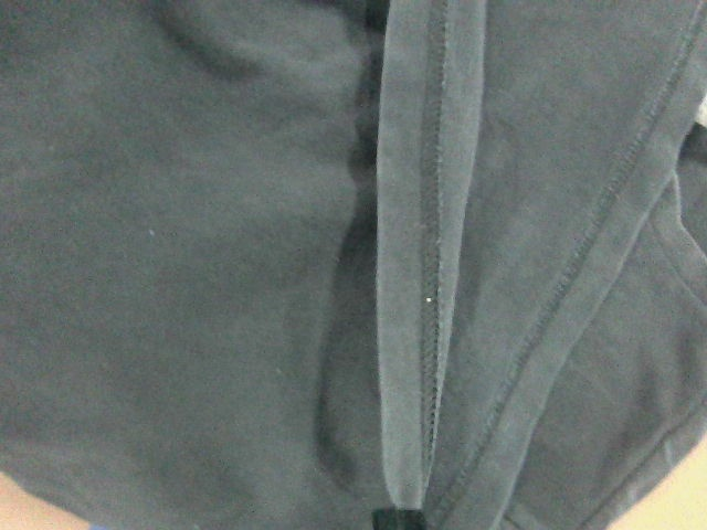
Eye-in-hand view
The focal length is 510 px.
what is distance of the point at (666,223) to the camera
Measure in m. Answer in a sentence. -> The range from the camera to the point at (666,223) is 0.209m.
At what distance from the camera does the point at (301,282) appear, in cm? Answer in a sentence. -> In this image, the depth of the point at (301,282) is roughly 17.5cm.
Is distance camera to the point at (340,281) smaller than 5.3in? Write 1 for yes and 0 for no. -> 0
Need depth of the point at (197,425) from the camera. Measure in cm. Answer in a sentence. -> Looking through the camera, the point at (197,425) is about 16.7cm away.
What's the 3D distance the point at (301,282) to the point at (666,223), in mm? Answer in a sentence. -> The distance from the point at (301,282) to the point at (666,223) is 152mm.
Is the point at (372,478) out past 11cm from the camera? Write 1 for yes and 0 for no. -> 1
